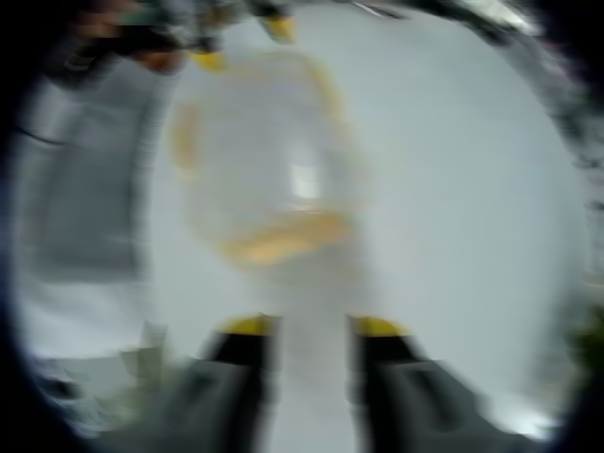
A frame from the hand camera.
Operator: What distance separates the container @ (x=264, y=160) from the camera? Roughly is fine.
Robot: The range from the camera to the container @ (x=264, y=160) is 19 cm.
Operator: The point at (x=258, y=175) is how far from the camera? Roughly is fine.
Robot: The point at (x=258, y=175) appears at a camera distance of 18 cm.
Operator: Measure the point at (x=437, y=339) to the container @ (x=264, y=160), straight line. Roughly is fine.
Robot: From the point at (x=437, y=339) to the container @ (x=264, y=160) it is 24 cm.
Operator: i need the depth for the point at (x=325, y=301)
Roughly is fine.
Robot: The estimated depth of the point at (x=325, y=301) from the camera is 16 cm.
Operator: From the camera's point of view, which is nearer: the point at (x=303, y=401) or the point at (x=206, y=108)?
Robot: Of the point at (x=303, y=401) and the point at (x=206, y=108), nearest the camera position is the point at (x=303, y=401).
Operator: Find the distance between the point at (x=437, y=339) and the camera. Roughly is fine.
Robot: From the look of it, the point at (x=437, y=339) is 14 cm from the camera.
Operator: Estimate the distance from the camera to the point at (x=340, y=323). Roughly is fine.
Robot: The point at (x=340, y=323) sits 15 cm from the camera.
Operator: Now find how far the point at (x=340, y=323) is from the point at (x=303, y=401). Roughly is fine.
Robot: A string stretched from the point at (x=303, y=401) to the point at (x=340, y=323) would measure 9 cm.
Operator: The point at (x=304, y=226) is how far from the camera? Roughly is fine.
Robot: Seen from the camera, the point at (x=304, y=226) lies at a depth of 17 cm.
